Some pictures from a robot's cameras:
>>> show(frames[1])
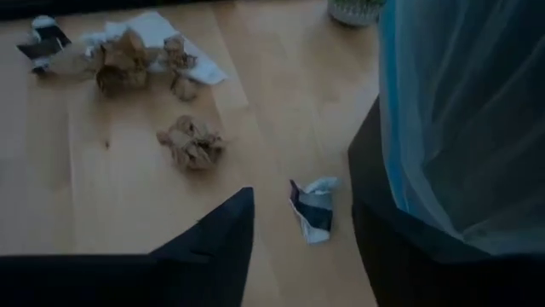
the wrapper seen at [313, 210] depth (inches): 12.3
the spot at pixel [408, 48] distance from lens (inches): 6.4
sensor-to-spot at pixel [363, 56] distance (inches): 18.0
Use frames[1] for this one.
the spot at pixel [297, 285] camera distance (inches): 11.1
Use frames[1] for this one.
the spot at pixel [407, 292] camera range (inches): 2.6
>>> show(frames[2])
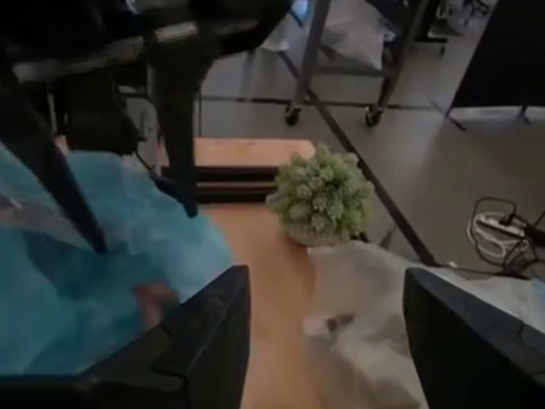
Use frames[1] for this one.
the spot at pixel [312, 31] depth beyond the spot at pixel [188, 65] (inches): 3.8
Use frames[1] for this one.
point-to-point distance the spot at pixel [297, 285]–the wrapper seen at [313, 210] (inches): 3.2
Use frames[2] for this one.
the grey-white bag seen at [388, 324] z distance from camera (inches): 19.3
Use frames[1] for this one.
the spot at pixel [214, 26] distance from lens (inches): 17.5
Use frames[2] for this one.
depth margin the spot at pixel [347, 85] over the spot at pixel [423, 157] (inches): 20.2
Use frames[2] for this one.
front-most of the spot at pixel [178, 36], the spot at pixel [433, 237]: spot at pixel [178, 36]
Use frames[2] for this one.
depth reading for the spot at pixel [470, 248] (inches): 81.2
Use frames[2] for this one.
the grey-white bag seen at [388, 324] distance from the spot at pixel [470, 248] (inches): 69.7
